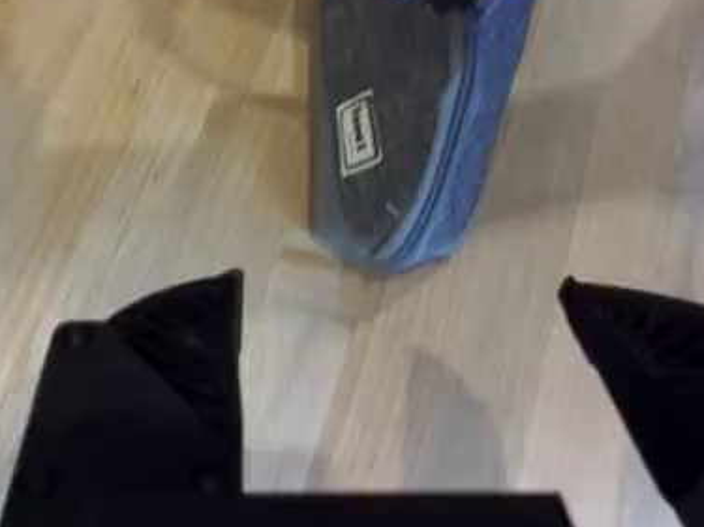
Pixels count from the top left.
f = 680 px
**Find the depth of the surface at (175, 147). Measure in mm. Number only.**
339

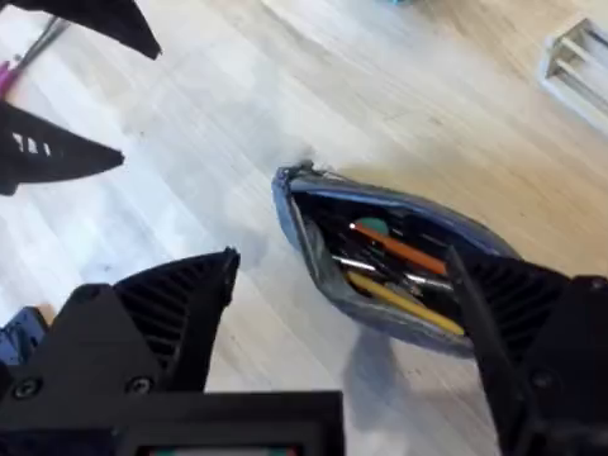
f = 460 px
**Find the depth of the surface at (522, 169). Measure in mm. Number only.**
400

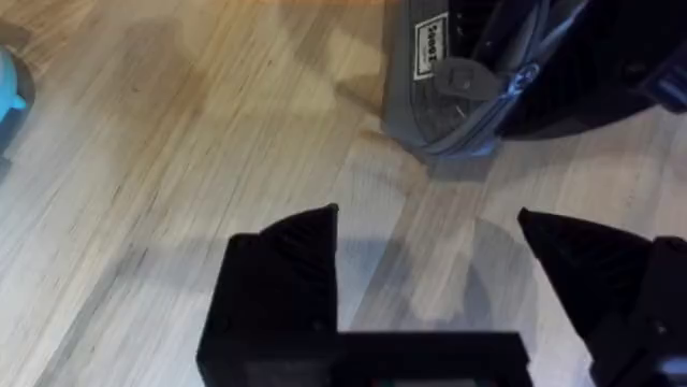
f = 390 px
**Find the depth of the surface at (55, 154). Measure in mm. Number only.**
227

